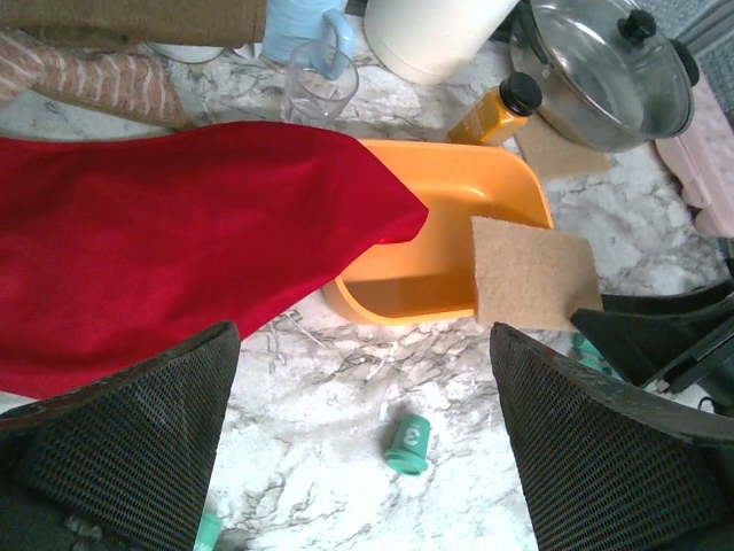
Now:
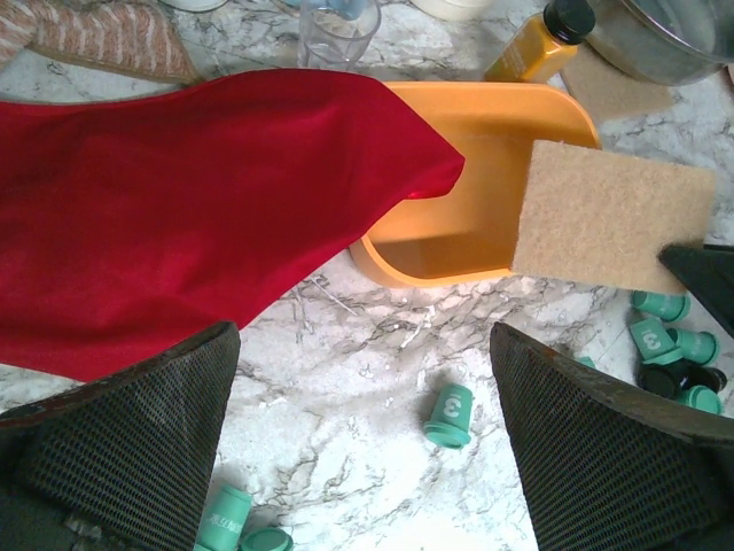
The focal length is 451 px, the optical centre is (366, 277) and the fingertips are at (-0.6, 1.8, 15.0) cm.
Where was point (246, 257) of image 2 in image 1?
[228, 291]
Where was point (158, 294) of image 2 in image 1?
[142, 324]
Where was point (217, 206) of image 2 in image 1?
[202, 243]
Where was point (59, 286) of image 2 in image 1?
[46, 314]
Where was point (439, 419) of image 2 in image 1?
[400, 447]
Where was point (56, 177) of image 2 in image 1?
[50, 210]
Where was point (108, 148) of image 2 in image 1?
[102, 186]
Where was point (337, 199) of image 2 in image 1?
[316, 242]
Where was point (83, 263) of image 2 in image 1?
[71, 292]
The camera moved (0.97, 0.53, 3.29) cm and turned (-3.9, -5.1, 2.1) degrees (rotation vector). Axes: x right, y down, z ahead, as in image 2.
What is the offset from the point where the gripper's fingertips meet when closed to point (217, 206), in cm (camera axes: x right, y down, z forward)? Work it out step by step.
Match in image 1: (202, 243)
Lens distortion: small
Corrected for the turn = (202, 243) rotated by (3.9, 5.1, -2.1) degrees = (244, 218)
Shift in x = 244 - 217 = 27 px
Pixels from centre = 244 - 366 = -122 px
Depth = (focal length · move right - pixels from centre · move ahead) / shift = (451 · 0.97 - (-122) · 3.29) / 27 = (437.47 - (-401.38)) / 27 = 838.85 / 27 = 31.1 cm
Right of the camera = (x - centre x) · depth / focal length = (217 - 366) · 31.1 / 451 = -10.3 cm
Down from the camera = (y - centre y) · depth / focal length = (206 - 277) · 31.1 / 451 = -4.9 cm
Offset = (right, down, depth) - fingertips = (-10.3, -4.9, 31.1) - (-0.6, 1.8, 15.0) = (-9.7, -6.7, 16.1) cm
Would the fingertips close on that exact spot? no
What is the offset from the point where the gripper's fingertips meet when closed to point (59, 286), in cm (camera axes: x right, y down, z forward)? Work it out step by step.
Match in image 1: (46, 314)
Lens distortion: small
Corrected for the turn = (46, 314) rotated by (3.9, 5.1, -2.1) degrees = (105, 292)
Shift in x = 105 - 59 = 46 px
Pixels from centre = 105 - 366 = -261 px
Depth = (focal length · move right - pixels from centre · move ahead) / shift = (451 · 0.97 - (-261) · 3.29) / 46 = (437.47 - (-858.69)) / 46 = 1296.16 / 46 = 28.2 cm
Right of the camera ≈ -19.5 cm
Down from the camera ≈ 0.6 cm
Offset = (right, down, depth) - fingertips = (-19.5, 0.6, 28.2) - (-0.6, 1.8, 15.0) = (-18.9, -1.2, 13.2) cm
Would the fingertips close on that exact spot? no
